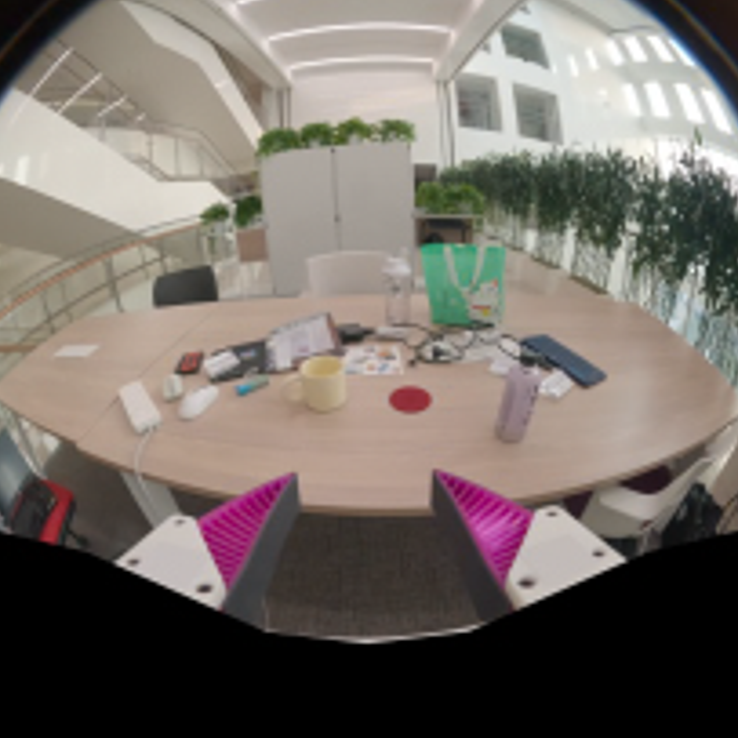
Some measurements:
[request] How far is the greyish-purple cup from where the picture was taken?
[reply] 49.8 cm.
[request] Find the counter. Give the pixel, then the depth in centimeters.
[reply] (325, 452), 55.2 cm
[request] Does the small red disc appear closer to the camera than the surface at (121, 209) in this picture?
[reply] Yes.
